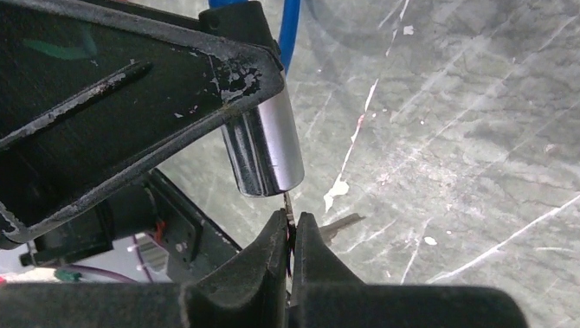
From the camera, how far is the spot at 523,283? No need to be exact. Close to 22 cm.
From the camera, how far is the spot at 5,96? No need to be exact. Close to 10 cm.
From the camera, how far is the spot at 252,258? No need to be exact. Close to 9 cm.
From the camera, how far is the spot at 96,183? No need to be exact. Close to 11 cm.
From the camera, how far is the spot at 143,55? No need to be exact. Close to 10 cm.
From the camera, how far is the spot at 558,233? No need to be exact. Close to 20 cm.
